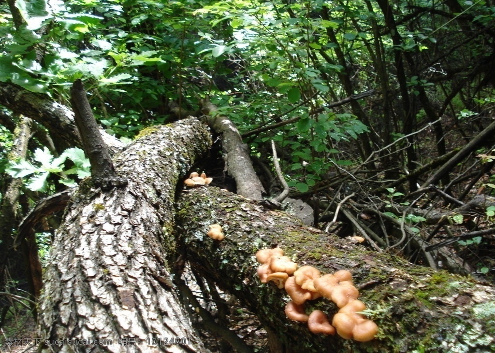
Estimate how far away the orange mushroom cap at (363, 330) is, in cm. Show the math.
Opposite edges: (352, 330), (377, 330)
Real span ≈ 3.4 cm
Apparent span = 377 - 352 = 25 px
Focal length ≈ 450 px
Distance from the camera = focal length × real span / apparent span = 450 × 3.4 / 25 = 61.2 cm
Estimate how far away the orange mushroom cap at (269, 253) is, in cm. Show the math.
Opposite edges: (256, 258), (283, 251)
Real span ≈ 4.9 cm
Apparent span = √((283 - 256)² + (258 - 251)²) = 28 px
Distance from the camera = focal length × real span / apparent span = 450 × 4.9 / 28 = 78.8 cm
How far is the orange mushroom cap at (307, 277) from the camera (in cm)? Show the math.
Opposite edges: (293, 275), (321, 275)
Real span ≈ 4.2 cm
Apparent span = 321 - 293 = 28 px
Distance from the camera = focal length × real span / apparent span = 450 × 4.2 / 28 = 67.5 cm
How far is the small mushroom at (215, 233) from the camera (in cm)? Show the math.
Opposite edges: (207, 233), (223, 233)
Real span ≈ 3.2 cm
Apparent span = 223 - 207 = 16 px
Distance from the camera = focal length × real span / apparent span = 450 × 3.2 / 16 = 90.0 cm
